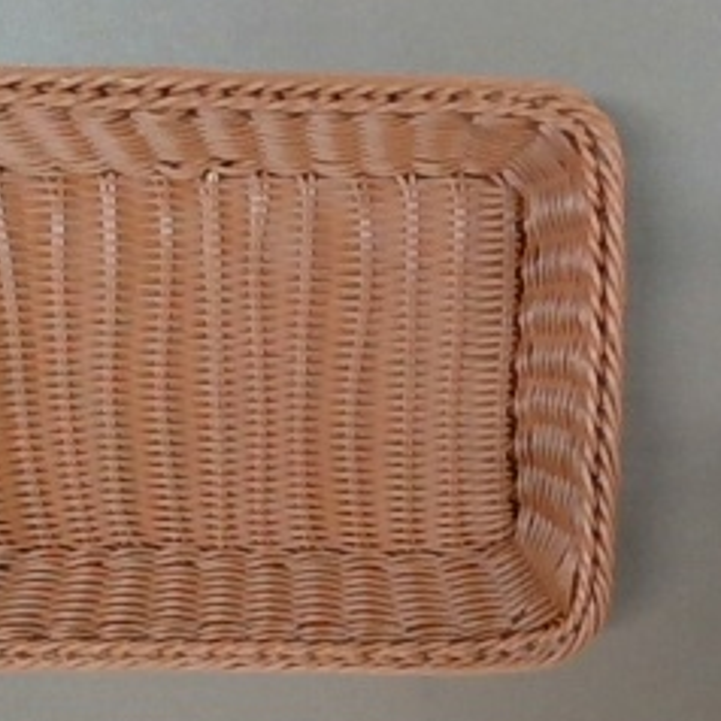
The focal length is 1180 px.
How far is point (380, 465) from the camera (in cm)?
54.7
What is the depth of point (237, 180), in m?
0.515
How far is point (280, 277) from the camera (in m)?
0.526
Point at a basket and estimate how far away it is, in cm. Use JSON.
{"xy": [177, 89], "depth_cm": 45.4}
